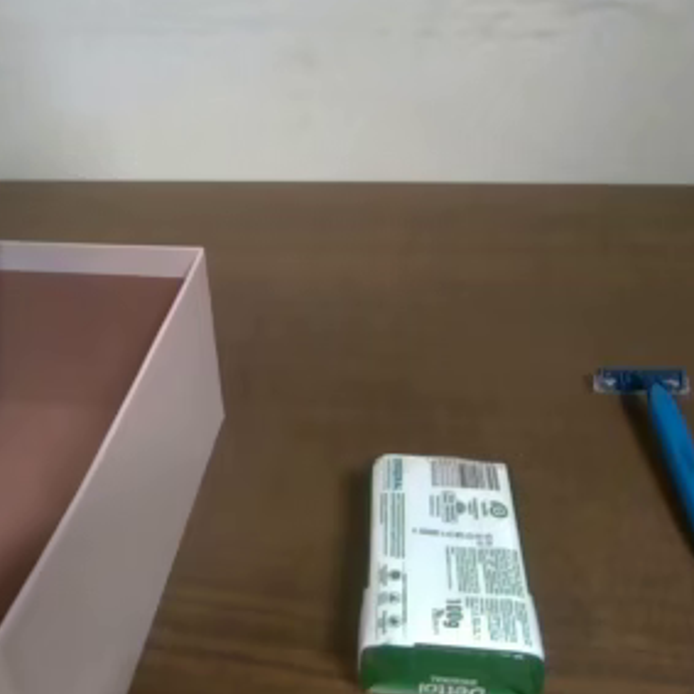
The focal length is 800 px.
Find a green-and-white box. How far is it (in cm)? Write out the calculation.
Pixel: (449, 624)
Edges: (369, 573), (525, 584)
Apparent size = √((525 - 369)² + (584 - 573)²) = 156 px
Real size ≈ 5.1 cm
Distance from the camera = focal length × real size / apparent size = 800 × 5.1 / 156 = 26.2 cm
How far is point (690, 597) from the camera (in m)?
0.284
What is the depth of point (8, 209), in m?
0.617
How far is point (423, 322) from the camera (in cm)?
45.0
